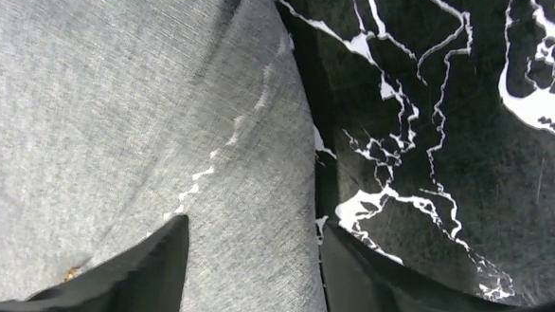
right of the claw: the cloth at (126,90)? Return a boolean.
False
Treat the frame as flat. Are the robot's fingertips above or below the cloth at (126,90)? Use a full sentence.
In the frame, the robot's fingertips are below the cloth at (126,90).
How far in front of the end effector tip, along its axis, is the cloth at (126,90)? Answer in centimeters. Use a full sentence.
Projected onto the approach axis, the distance from the fingertips to the cloth at (126,90) comes to 8.0 centimeters.
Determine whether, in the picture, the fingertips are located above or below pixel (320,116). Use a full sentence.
The fingertips appear below pixel (320,116) in the picture.
